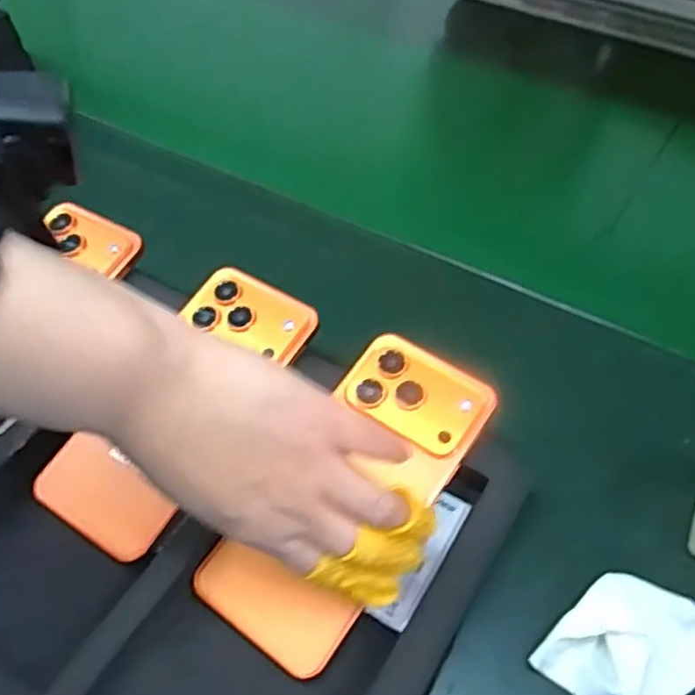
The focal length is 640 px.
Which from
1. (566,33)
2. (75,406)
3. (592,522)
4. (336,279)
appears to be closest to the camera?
(75,406)

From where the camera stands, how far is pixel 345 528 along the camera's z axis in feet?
0.801

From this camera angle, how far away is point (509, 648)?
292 millimetres

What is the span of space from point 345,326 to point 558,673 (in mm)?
266

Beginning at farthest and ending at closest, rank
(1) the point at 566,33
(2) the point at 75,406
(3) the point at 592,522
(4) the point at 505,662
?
1. (1) the point at 566,33
2. (3) the point at 592,522
3. (4) the point at 505,662
4. (2) the point at 75,406

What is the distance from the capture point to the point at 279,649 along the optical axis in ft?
0.929

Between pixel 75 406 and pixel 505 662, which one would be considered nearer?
pixel 75 406

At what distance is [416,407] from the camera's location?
1.072 ft

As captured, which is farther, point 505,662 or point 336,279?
point 336,279

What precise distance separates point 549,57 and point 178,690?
31.49 inches

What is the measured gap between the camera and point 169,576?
0.966ft

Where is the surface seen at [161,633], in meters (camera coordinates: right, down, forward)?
(-0.085, 0.132, 0.295)

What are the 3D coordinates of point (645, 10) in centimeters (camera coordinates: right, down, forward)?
(32.6, -36.6, 68.7)

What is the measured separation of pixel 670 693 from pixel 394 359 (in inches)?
7.91

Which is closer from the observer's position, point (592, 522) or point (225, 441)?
point (225, 441)

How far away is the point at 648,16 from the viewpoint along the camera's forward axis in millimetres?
687

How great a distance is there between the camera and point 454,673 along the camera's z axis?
11.47 inches

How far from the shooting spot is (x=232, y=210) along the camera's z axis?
49.9 cm

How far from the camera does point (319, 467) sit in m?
0.238

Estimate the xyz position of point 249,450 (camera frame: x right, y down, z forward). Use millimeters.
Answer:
(-35, 37, 230)

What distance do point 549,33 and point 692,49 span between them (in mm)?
174

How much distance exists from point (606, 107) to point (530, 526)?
0.705m

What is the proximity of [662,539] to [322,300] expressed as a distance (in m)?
0.274
